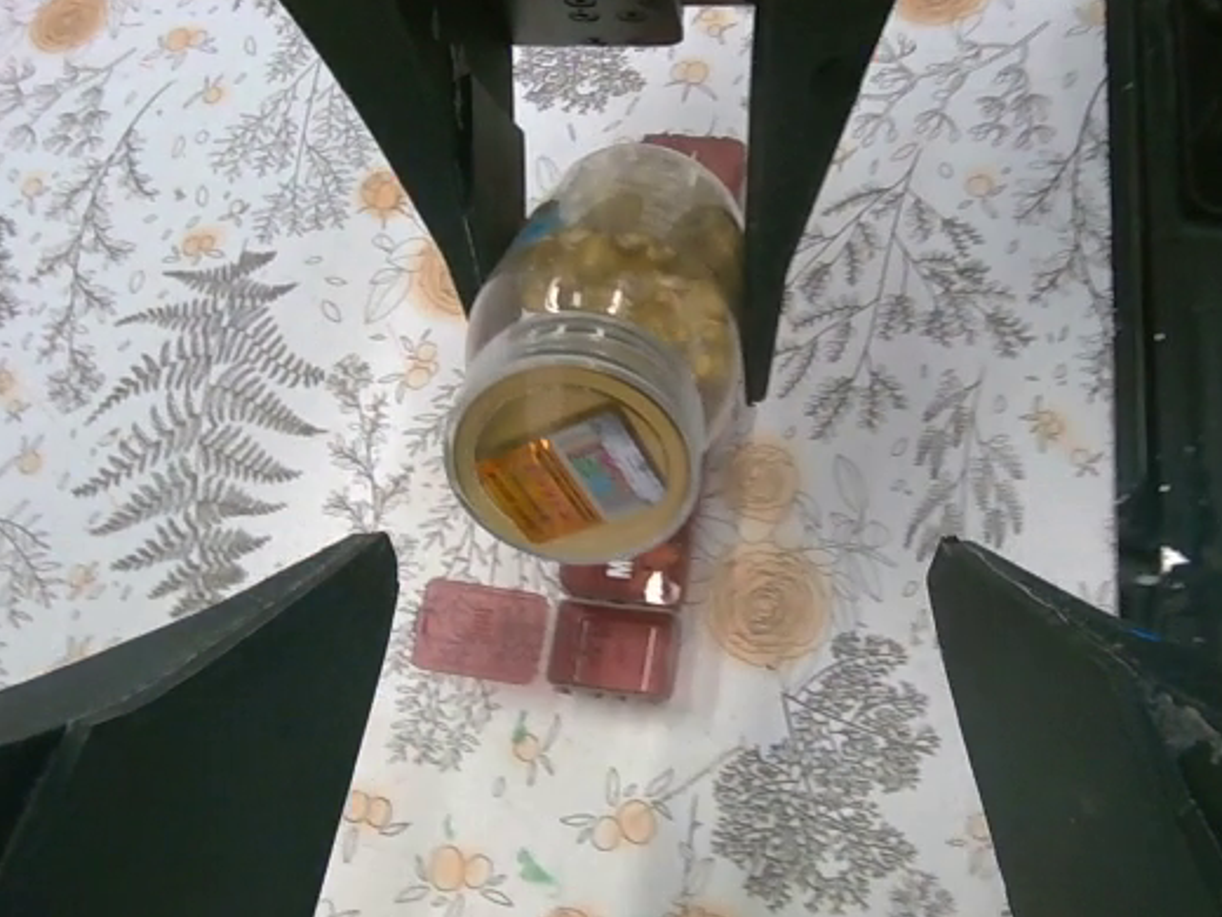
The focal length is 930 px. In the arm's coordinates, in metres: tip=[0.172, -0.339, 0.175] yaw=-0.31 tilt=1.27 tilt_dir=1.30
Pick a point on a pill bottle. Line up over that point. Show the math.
Pill bottle: pixel (605, 363)
Going straight down, the gripper lands at: (735, 690)
Offset right in the picture: about -0.006 m
Offset up in the picture: about 0.026 m
Picture right, in the arm's axes = (cos(yaw), sin(yaw)) = (cos(-0.31), sin(-0.31)) = (0.952, -0.305)
Picture up, in the arm's axes = (-sin(yaw), cos(yaw)) = (0.305, 0.952)
Move = offset right * picture right + offset up * picture up = -0.006 * (0.952, -0.305) + 0.026 * (0.305, 0.952) = (0.002, 0.027) m
Goal = tip + move = (0.172, -0.339) + (0.002, 0.027) = (0.174, -0.312) m
Length of the move = sqrt(0.002^2 + 0.027^2) = 0.027 m
Already lined up (within 0.02 m)? 0.027 >= 0.02, so no
